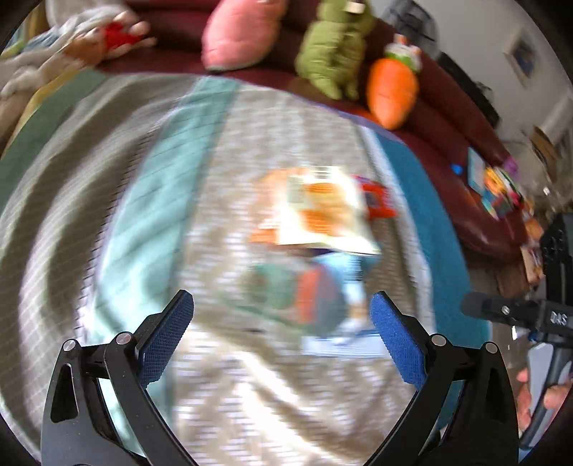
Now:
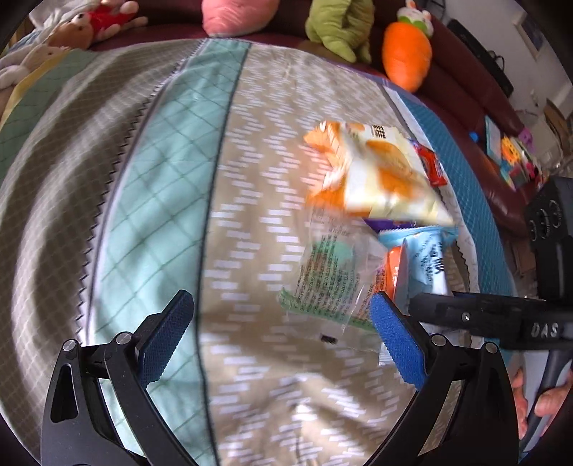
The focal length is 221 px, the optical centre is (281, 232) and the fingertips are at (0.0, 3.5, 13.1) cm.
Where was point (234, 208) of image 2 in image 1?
[204, 229]
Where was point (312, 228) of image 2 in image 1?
[262, 248]
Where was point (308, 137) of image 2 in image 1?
[268, 177]
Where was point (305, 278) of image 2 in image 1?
[249, 286]
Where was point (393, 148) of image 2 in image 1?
[334, 188]
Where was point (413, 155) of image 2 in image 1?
[356, 192]
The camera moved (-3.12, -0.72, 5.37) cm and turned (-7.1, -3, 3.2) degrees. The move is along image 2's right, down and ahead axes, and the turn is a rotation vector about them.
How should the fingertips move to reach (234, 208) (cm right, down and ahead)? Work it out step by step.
In image 1: (204, 229)
Lens distortion: too large to triangulate
Depth: about 15.3 cm
Right of the camera = (x - centre x) * depth / focal length = (234 - 281) * 15.3 / 221 = -3.3 cm
Down from the camera = (y - centre y) * depth / focal length = (208 - 232) * 15.3 / 221 = -1.7 cm
Offset = (right, down, depth) - fingertips = (-3.3, -1.7, 15.3) - (0.0, 3.5, 13.1) = (-3.3, -5.2, 2.2) cm
Between the fingers? no
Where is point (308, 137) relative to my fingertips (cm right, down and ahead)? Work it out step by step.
In image 1: (268, 177)
Lens distortion: small
Without the rotation = (268, 177) rotated by (7.1, 3, -3.2) degrees = (275, 148)
Parallax in x = 275 - 308 = -33 px
Pixels from centre = 275 - 281 = -6 px
Depth = (focal length * move right - pixels from centre * move ahead) / parallax = (221 * (-3.12) - (-6) * 5.37) / (-33) = (-689.52 - (-32.22)) / (-33) = -657.3 / (-33) = 19.9 cm
Right of the camera: about 2.6 cm
Down from the camera: about -9.1 cm
Offset = (right, down, depth) - fingertips = (2.6, -9.1, 19.9) - (0.0, 3.5, 13.1) = (2.6, -12.6, 6.8) cm
Between the fingers? no
